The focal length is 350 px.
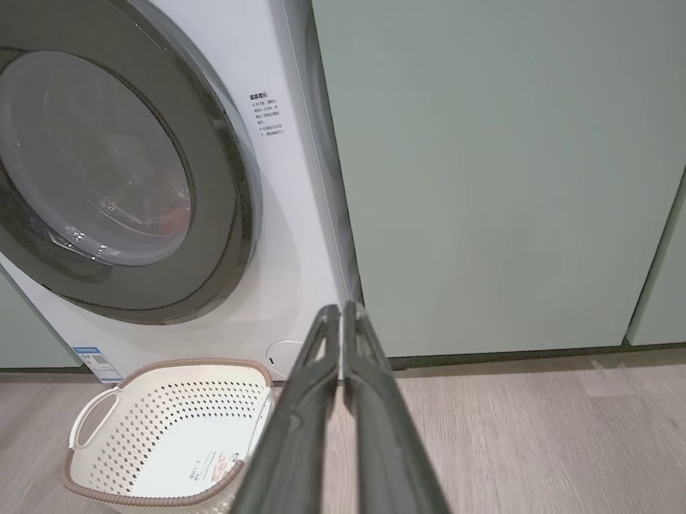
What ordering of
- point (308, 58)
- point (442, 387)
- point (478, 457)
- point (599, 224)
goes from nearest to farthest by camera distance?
point (308, 58), point (599, 224), point (478, 457), point (442, 387)

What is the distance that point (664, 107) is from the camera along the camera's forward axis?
370 millimetres

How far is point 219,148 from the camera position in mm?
408

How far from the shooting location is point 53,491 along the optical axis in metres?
0.602

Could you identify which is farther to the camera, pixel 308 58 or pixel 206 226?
pixel 206 226

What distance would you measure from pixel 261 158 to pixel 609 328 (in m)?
0.585

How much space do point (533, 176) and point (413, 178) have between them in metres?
0.144

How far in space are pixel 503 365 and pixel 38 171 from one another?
0.853 m

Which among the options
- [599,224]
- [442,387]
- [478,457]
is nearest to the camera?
[599,224]

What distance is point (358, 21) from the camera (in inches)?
13.75

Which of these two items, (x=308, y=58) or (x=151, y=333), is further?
(x=151, y=333)

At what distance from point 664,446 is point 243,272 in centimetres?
67.1

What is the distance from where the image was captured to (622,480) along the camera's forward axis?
0.470 meters

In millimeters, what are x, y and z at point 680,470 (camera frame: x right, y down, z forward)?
(473, 299, 466)

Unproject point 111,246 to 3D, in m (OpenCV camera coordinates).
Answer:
(-0.387, -0.017, 0.574)

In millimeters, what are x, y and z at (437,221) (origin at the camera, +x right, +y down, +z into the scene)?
(126, -46, 467)

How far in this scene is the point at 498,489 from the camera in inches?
19.23

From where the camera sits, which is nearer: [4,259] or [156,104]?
[156,104]

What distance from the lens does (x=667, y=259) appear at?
47.0 centimetres

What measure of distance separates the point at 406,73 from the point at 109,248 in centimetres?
53.3

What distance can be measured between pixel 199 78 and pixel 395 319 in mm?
431

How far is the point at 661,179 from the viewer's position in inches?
16.28

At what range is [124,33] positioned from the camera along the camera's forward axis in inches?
14.16
